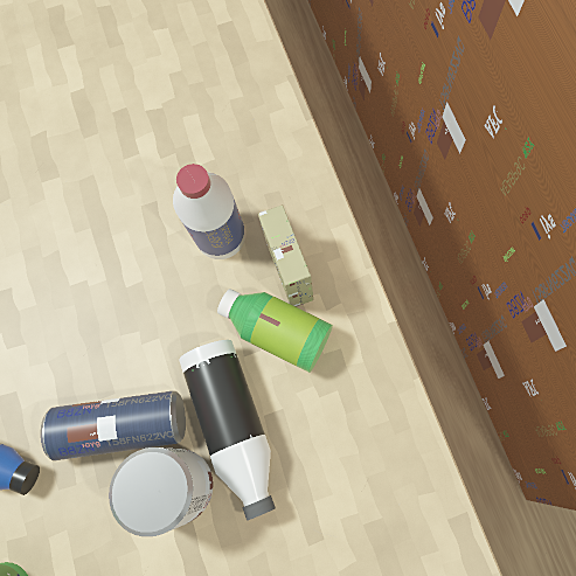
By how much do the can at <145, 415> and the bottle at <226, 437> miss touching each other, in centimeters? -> about 1.1 centimeters
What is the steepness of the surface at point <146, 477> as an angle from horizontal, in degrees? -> about 0 degrees
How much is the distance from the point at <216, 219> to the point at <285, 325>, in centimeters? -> about 12.9 centimeters
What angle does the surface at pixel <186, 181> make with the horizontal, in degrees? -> about 1 degree
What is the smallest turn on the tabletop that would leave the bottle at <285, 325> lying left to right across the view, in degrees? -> about 27 degrees
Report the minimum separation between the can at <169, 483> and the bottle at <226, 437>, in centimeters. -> about 0.8 centimeters
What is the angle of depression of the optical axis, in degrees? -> about 75 degrees
